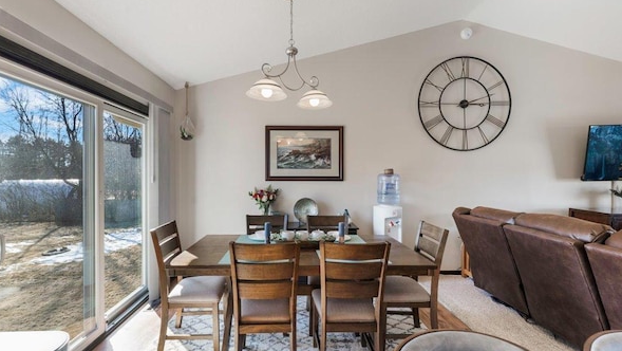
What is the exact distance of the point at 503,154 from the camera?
3959 millimetres

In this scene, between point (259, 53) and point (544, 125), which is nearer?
point (259, 53)

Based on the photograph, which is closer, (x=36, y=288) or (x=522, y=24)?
(x=36, y=288)

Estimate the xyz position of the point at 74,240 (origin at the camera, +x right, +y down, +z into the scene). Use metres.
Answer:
(-1.80, 0.49, 2.16)

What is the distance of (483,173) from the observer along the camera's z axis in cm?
397

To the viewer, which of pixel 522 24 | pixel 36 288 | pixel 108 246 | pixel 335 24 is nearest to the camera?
pixel 36 288

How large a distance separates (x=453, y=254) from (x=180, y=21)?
13.4 ft

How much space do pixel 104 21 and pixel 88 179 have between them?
3.95 feet

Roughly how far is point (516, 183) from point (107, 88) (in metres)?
4.80

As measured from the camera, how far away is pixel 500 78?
3.92 meters

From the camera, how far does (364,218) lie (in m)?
3.90

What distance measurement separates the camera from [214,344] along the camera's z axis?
216 cm

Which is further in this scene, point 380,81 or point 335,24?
point 380,81

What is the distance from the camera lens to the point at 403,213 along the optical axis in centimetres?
391

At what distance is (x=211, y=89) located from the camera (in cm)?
376

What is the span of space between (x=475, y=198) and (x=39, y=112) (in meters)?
4.56

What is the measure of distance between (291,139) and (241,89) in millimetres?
926

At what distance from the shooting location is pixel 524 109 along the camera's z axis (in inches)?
155

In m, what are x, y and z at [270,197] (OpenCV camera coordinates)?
(-0.51, 0.27, 3.65)

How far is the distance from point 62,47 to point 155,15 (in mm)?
662

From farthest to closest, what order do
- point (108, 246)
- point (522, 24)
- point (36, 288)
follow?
point (522, 24) > point (108, 246) > point (36, 288)

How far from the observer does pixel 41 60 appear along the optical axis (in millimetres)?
1737

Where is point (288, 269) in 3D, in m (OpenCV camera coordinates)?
(-0.14, 0.58, 1.83)
